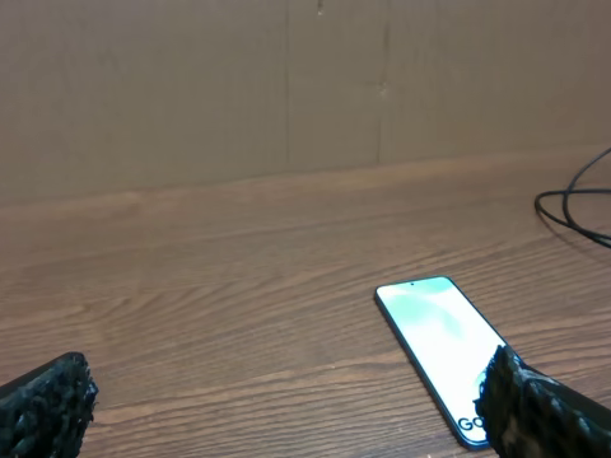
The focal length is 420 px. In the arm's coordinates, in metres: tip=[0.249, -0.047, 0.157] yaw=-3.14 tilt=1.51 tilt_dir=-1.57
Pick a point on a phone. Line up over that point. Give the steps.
Phone: pixel (451, 341)
Where the gripper would land: below the image
Error right in the image ≈ 0.118 m
Error up in the image ≈ 0.168 m
Image right, in the arm's axes = (cos(yaw), sin(yaw)) = (cos(-3.14), sin(-3.14)) = (-1.000, -0.002)
Image up, in the arm's axes = (-sin(yaw), cos(yaw)) = (0.002, -1.000)
Move = error right × image right + error up × image up = 0.118 × (-1.000, -0.002) + 0.168 × (0.002, -1.000) = (-0.118, -0.168) m
Goal = tip + move = (0.249, -0.047) + (-0.118, -0.168) = (0.131, -0.215) m
Distance to move = √((-0.118)² + (-0.168)²) = 0.205 m
Lined up before the move (within 0.02 m)? 0.205 ≥ 0.02, so no
